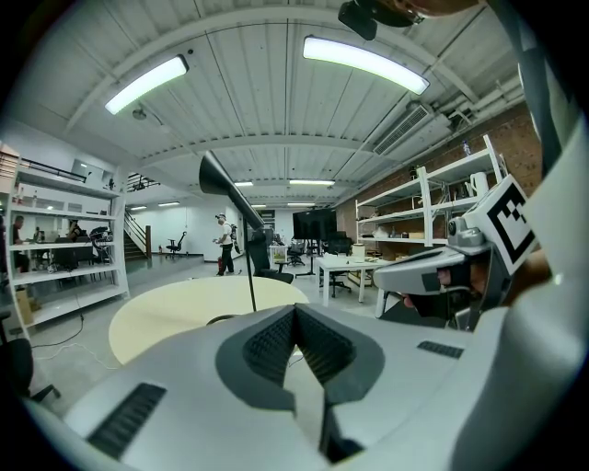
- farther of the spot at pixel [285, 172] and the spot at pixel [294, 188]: the spot at pixel [294, 188]
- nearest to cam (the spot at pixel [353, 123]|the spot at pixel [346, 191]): the spot at pixel [353, 123]
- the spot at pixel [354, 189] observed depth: 4.61 m
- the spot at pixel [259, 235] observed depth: 2.25 m
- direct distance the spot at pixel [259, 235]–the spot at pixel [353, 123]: 2.51 m
